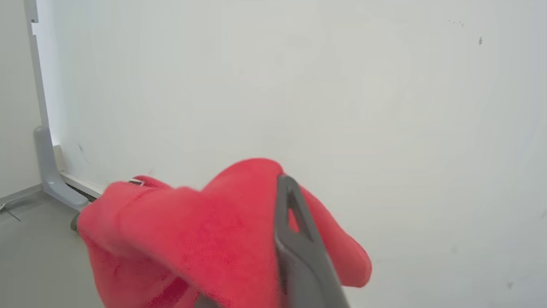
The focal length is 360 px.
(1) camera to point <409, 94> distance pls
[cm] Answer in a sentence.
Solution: Point <409, 94> lies at roughly 52.0 cm from the camera.
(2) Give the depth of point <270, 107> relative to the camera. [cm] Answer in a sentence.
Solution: From the lens, point <270, 107> is about 64.7 cm away.
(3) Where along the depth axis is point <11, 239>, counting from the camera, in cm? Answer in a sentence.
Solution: Point <11, 239> is at a depth of 88.1 cm.
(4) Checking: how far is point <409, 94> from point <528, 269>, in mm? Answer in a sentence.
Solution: The Euclidean distance from point <409, 94> to point <528, 269> measures 320 mm.
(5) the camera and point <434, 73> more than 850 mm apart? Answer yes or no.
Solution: No
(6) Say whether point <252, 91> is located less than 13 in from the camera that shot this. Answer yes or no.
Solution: No
